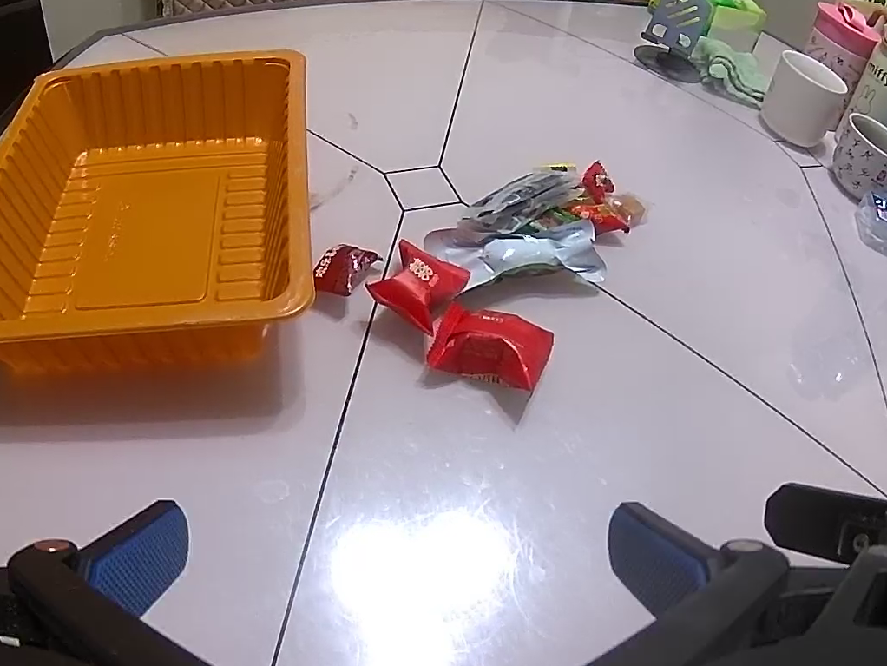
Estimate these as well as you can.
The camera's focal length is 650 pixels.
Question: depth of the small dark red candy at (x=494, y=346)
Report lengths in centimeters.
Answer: 34.3 cm.

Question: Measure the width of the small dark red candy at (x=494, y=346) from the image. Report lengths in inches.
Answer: 1.5 in.

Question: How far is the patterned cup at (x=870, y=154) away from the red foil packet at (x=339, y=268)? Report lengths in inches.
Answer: 21.1 in.

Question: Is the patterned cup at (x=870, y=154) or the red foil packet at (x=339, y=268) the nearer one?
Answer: The red foil packet.

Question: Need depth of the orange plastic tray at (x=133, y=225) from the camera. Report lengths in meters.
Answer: 0.416 m.

